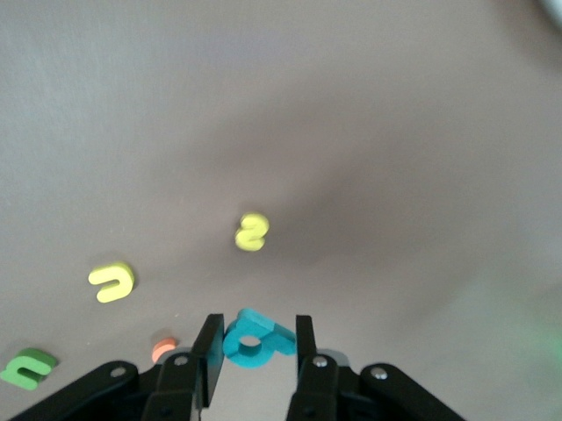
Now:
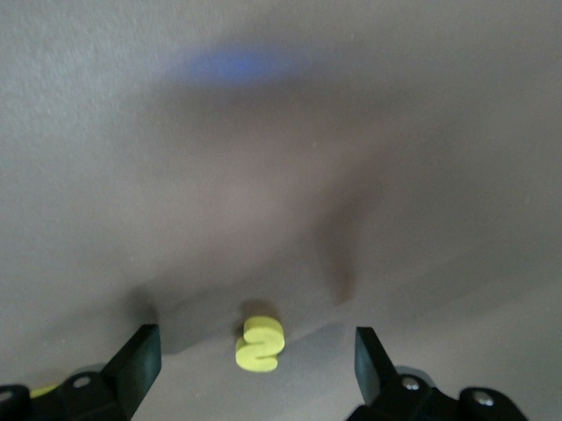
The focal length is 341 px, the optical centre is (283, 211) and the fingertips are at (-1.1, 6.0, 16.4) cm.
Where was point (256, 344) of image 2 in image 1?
[248, 229]
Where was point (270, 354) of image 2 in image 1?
[257, 237]
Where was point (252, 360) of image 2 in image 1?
[246, 241]
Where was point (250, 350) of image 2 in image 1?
[244, 234]
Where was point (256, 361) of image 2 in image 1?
[249, 242]
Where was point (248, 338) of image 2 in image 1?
[243, 224]
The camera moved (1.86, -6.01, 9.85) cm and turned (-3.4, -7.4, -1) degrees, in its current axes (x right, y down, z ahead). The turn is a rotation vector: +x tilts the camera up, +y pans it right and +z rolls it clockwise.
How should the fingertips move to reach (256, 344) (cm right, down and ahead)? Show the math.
Match in image 1: (248, 229)
Lens distortion: small
Corrected for the turn = (248, 229) rotated by (3.4, 7.4, 1) degrees = (292, 208)
Parallax in y = 208 - 344 = -136 px
Pixels from centre = 208 - 211 = -3 px
Depth = (focal length * move down - pixels from centre * move ahead) / parallax = (341 * (-6.01) - (-3) * 9.85) / (-136) = (-2049.41 - (-29.55)) / (-136) = -2019.86 / (-136) = 14.9 cm
Right of the camera = (x - centre x) * depth / focal length = (256 - 283) * 14.9 / 341 = -1.2 cm
Down from the camera = (y - centre y) * depth / focal length = (344 - 211) * 14.9 / 341 = 5.8 cm
From the fingertips = (right, down, depth) - fingertips = (-1.2, 5.8, 14.9) - (-1.1, 6.0, 16.4) = (-0.1, -0.2, -1.5) cm
Would closing now pinch that exact spot? yes
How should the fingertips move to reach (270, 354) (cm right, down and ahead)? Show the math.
Match in image 1: (257, 237)
Lens distortion: small
Corrected for the turn = (257, 237) rotated by (3.4, 7.4, 1) degrees = (301, 217)
Parallax in y = 217 - 354 = -137 px
Pixels from centre = 217 - 211 = 6 px
Depth = (focal length * move down - pixels from centre * move ahead) / parallax = (341 * (-6.01) - 6 * 9.85) / (-137) = (-2049.41 - 59.1) / (-137) = -2108.51 / (-137) = 15.4 cm
Right of the camera = (x - centre x) * depth / focal length = (270 - 283) * 15.4 / 341 = -0.6 cm
Down from the camera = (y - centre y) * depth / focal length = (354 - 211) * 15.4 / 341 = 6.5 cm
From the fingertips = (right, down, depth) - fingertips = (-0.6, 6.5, 15.4) - (-1.1, 6.0, 16.4) = (0.5, 0.5, -1.0) cm
Would closing now pinch that exact spot? yes
